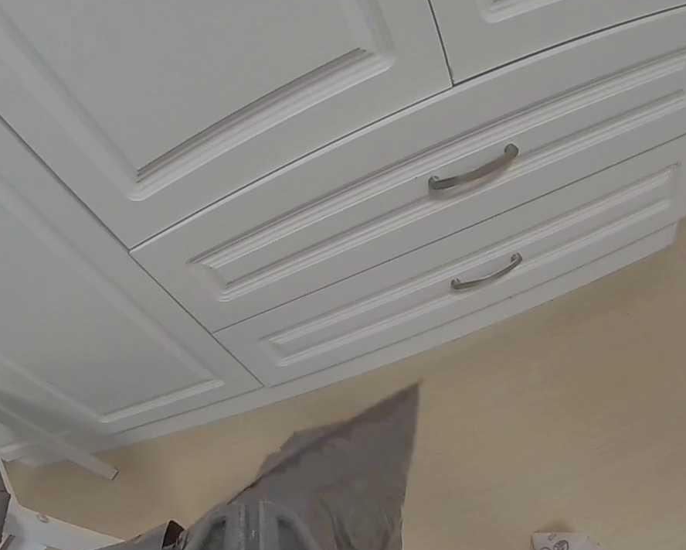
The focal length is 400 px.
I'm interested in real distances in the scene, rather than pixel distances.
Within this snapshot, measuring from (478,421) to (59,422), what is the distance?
79.9cm

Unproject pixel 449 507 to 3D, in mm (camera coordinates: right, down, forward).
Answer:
(169, 332, 539)

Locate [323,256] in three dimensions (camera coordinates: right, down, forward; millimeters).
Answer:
(-23, -23, 497)

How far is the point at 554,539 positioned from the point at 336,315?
41.9cm

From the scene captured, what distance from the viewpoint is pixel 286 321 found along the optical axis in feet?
1.858

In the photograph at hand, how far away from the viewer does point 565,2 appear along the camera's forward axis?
0.343 meters

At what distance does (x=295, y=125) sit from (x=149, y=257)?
22.7 centimetres

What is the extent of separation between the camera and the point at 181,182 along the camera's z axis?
38.4 centimetres

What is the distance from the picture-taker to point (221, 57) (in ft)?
1.032

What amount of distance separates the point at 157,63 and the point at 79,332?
0.401 metres

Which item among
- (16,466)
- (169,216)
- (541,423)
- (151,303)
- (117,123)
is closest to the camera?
(117,123)

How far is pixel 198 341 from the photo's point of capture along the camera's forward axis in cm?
55.8

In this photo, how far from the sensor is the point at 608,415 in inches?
21.48

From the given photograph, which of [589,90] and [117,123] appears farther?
[589,90]

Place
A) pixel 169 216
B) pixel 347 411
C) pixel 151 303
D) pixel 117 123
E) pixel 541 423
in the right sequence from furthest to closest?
pixel 347 411
pixel 541 423
pixel 151 303
pixel 169 216
pixel 117 123

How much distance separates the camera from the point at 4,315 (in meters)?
0.435

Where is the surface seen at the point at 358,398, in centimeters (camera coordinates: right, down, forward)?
(3.3, 21.8, 70.3)

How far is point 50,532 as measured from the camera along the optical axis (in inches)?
11.91

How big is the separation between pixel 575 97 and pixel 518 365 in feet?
1.342

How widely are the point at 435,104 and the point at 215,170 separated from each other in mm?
229

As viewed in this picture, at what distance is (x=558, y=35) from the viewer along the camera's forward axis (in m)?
0.365

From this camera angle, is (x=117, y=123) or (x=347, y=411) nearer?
(x=117, y=123)

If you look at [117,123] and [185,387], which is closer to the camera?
[117,123]
